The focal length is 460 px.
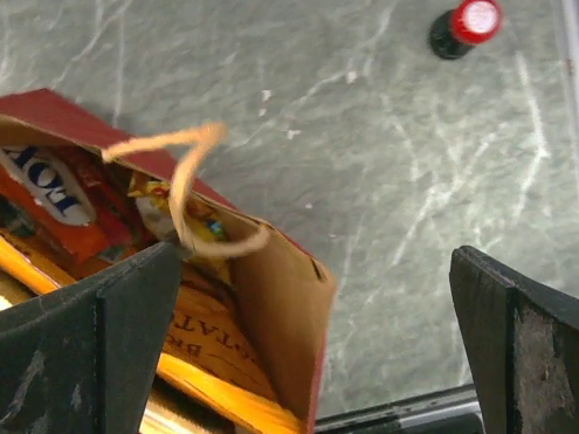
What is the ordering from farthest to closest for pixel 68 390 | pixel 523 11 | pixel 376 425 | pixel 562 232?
pixel 376 425
pixel 562 232
pixel 523 11
pixel 68 390

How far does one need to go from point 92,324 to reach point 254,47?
347mm

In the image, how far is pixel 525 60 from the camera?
15.56 inches

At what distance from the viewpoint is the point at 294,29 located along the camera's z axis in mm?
399

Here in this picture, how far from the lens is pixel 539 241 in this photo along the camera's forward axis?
1.392ft

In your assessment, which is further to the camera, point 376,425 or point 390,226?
point 376,425

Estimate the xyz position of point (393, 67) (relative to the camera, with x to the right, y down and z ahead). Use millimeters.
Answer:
(93, -135, 401)

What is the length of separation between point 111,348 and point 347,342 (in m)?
0.366

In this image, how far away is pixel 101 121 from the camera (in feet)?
1.370

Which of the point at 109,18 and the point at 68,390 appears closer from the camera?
the point at 68,390

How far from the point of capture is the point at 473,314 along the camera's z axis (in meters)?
0.128

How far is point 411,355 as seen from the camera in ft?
1.470

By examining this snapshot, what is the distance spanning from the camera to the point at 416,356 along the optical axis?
44.8cm

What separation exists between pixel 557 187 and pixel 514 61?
0.415 feet

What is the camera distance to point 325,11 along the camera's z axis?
39.5 centimetres

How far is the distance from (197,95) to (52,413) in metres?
0.358

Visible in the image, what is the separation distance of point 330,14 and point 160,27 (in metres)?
0.148

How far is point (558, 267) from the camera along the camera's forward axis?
16.86 inches

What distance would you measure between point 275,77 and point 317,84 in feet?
0.124

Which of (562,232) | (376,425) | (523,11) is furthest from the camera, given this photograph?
(376,425)

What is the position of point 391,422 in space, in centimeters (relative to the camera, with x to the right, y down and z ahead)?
(10.2, 20.5, 45.8)

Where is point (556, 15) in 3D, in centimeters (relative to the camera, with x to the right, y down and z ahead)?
(24.2, -18.3, 38.7)

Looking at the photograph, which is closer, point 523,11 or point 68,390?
point 68,390
